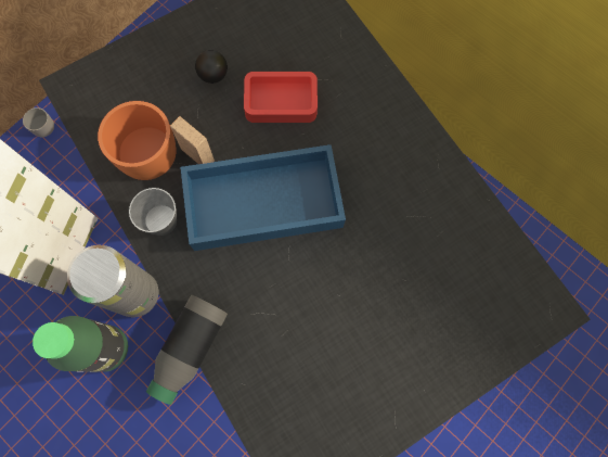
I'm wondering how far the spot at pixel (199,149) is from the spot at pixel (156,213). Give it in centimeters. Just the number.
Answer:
9.7
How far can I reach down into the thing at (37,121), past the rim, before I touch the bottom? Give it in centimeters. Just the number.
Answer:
1.6
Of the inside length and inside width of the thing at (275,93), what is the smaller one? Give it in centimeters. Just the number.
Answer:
4.5
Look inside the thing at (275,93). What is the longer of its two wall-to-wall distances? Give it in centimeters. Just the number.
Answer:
7.6
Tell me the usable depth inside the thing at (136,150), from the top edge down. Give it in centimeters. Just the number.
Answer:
5.2
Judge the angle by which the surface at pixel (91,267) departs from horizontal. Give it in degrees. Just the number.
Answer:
0
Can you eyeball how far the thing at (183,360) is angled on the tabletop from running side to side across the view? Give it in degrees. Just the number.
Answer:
64
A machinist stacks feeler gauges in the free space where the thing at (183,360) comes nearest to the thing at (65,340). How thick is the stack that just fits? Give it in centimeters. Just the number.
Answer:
3.8
